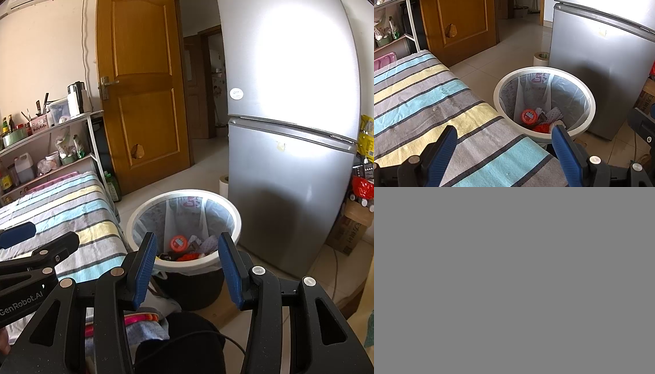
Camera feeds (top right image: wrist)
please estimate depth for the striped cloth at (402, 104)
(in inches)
~11.2 in
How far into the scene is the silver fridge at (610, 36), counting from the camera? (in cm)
~49.5 cm
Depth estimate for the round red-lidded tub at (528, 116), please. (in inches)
~18.0 in
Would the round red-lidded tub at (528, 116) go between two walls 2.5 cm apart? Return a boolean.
false
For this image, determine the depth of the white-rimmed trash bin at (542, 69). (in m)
~0.453 m
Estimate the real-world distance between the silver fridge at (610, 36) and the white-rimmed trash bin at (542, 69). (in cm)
~33.1 cm
